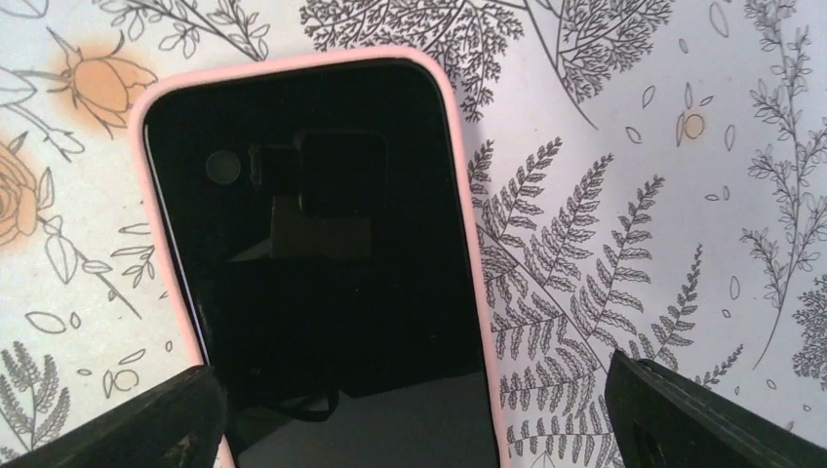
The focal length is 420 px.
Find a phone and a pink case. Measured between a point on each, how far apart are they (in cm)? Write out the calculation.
Phone: at (299, 155), depth ≈ 9.8 cm
Pink case: at (248, 70), depth ≈ 9.4 cm
Difference across the image ≈ 2.1 cm
Depth difference = 9.8 − 9.4 = 0.4 cm
Total distance = √(difference across the image² + depth difference²) = √(2.1² + 0.4²) = 2.1 cm
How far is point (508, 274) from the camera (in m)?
0.13
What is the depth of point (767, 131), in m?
0.14
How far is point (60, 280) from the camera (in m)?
0.10
